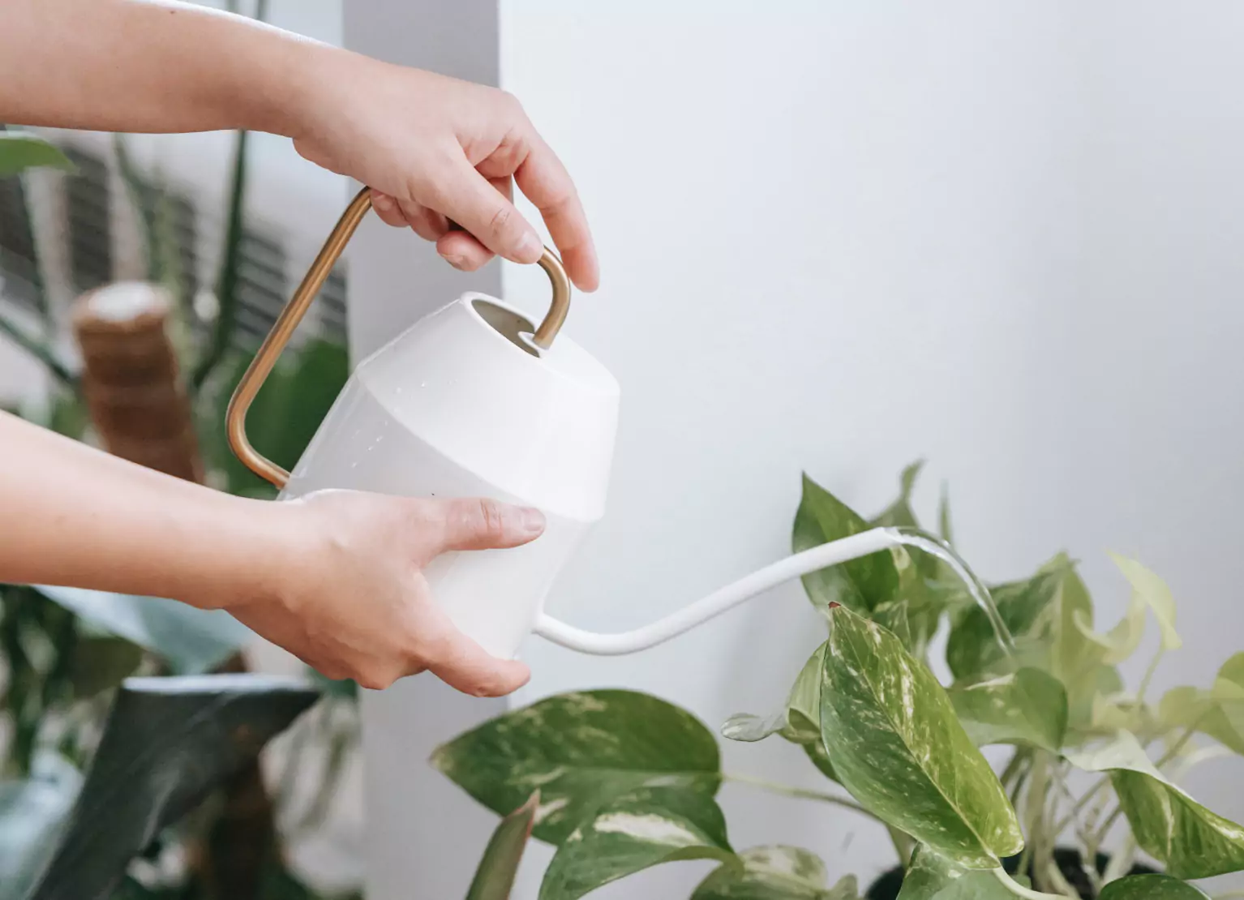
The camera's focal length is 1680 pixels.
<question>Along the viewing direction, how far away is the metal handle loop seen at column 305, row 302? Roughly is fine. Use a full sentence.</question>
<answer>The estimated depth of the metal handle loop seen at column 305, row 302 from the camera is 0.68 m.</answer>
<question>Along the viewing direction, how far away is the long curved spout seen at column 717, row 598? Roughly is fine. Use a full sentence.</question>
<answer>The estimated depth of the long curved spout seen at column 717, row 598 from the camera is 0.72 m.</answer>
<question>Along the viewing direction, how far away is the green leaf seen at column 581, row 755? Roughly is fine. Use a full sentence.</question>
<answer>The estimated depth of the green leaf seen at column 581, row 755 from the camera is 0.80 m.</answer>
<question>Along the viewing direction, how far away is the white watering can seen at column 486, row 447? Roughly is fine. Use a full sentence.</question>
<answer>The estimated depth of the white watering can seen at column 486, row 447 from the camera is 0.63 m.</answer>
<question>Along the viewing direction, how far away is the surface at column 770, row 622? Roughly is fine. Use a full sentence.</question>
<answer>The estimated depth of the surface at column 770, row 622 from the camera is 0.96 m.</answer>
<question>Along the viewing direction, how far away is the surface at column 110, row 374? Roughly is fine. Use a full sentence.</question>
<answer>The estimated depth of the surface at column 110, row 374 from the camera is 1.02 m.</answer>
